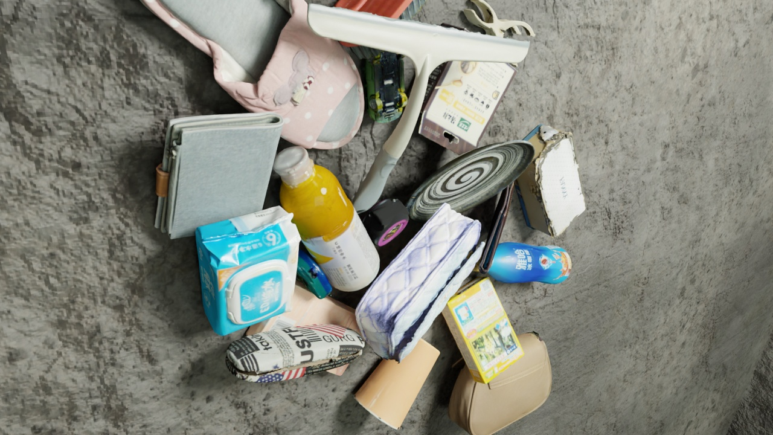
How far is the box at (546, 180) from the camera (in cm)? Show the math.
Opposite edges: (536, 126), (557, 236)
Physical span ≈ 17.2 cm
Span in pixels = √((557 − 536)² + (236 − 126)²) = 112 px
Focal length ≈ 550 px
Distance = focal length × physical span ÷ span in pixels = 550 × 17.2 ÷ 112 = 84.5 cm
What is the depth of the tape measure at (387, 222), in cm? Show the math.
Opposite edges: (368, 233), (406, 207)
Physical span ≈ 5.6 cm
Span in pixels = √((406 − 368)² + (233 − 207)²) = 46 px
Distance = focal length × physical span ÷ span in pixels = 550 × 5.6 ÷ 46 = 67.0 cm
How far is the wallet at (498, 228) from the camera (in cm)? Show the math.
Opposite edges: (510, 184), (484, 274)
Physical span ≈ 13.2 cm
Span in pixels = √((510 − 484)² + (274 − 184)²) = 94 px
Distance = focal length × physical span ÷ span in pixels = 550 × 13.2 ÷ 94 = 77.2 cm
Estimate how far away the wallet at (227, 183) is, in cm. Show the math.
Opposite edges: (159, 168), (271, 168)
Physical span ≈ 10.4 cm
Span in pixels = 271 − 159 = 112 px
Distance = focal length × physical span ÷ span in pixels = 550 × 10.4 ÷ 112 = 51.1 cm
